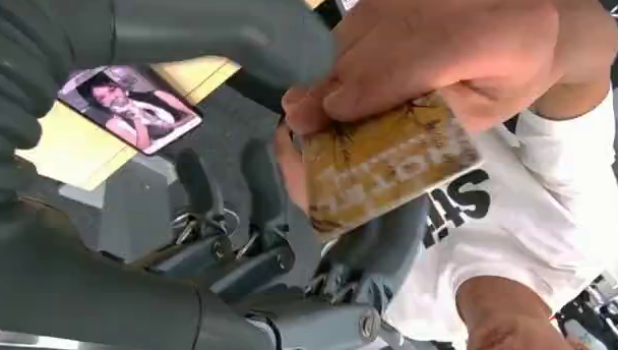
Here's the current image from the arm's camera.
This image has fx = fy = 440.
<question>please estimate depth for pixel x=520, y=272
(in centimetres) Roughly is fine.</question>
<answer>66 centimetres.</answer>
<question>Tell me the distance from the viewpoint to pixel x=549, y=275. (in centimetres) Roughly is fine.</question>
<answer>65 centimetres.</answer>
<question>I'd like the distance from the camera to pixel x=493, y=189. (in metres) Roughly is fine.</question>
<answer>0.69 metres.</answer>
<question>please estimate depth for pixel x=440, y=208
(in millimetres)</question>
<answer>721 millimetres.</answer>
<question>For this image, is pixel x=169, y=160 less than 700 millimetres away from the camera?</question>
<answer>No.</answer>
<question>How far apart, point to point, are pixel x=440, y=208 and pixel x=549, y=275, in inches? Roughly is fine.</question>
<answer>8 inches.</answer>
